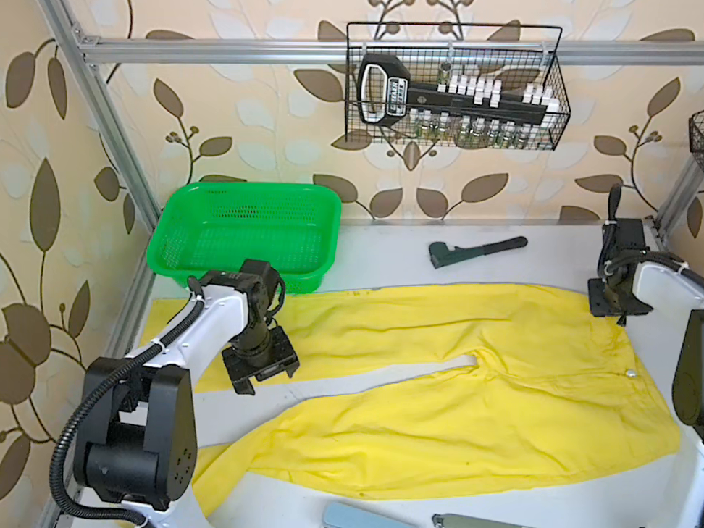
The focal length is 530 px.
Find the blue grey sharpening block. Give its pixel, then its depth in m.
(343, 518), 0.784 m
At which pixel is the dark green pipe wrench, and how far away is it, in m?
(440, 254), 1.160 m
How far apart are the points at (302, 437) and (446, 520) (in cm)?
26.9
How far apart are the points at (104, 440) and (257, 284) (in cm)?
27.8
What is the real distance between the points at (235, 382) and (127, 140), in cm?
60.6
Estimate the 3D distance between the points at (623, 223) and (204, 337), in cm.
65.2
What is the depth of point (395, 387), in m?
0.968
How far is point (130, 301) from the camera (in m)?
1.160
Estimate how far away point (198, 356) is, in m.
0.557
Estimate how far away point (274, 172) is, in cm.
115.7
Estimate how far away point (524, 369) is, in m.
0.988
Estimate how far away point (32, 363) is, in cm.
83.9
